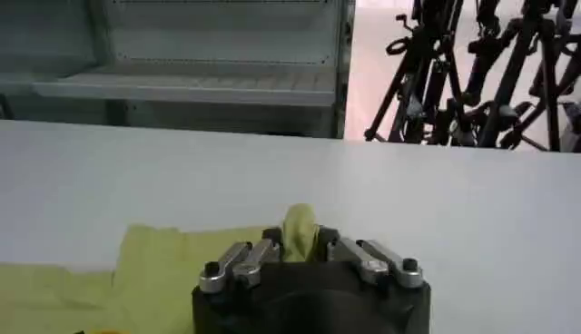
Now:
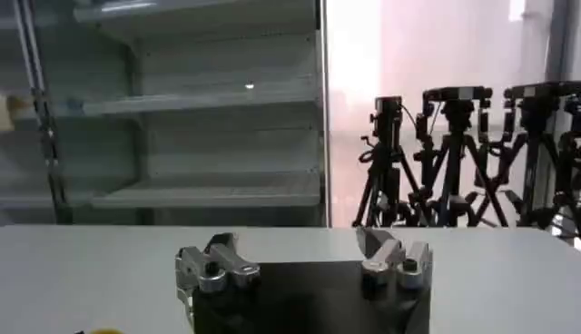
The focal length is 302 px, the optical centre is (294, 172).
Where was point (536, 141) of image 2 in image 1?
out of view
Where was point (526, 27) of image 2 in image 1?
out of view
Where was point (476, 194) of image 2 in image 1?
[528, 106]
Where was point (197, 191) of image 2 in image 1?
[175, 81]
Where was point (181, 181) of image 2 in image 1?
[156, 67]
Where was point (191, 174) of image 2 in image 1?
[169, 59]
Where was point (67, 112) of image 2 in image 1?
out of view
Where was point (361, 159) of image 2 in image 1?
[389, 50]
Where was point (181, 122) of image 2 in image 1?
out of view
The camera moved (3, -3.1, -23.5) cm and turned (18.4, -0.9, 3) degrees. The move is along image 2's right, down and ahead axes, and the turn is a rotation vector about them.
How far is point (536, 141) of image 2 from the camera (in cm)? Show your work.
In image 1: out of view, so can't triangulate
Depth: about 106.7 cm
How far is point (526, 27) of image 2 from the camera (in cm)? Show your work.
In image 1: out of view, so can't triangulate
Depth: about 138.1 cm
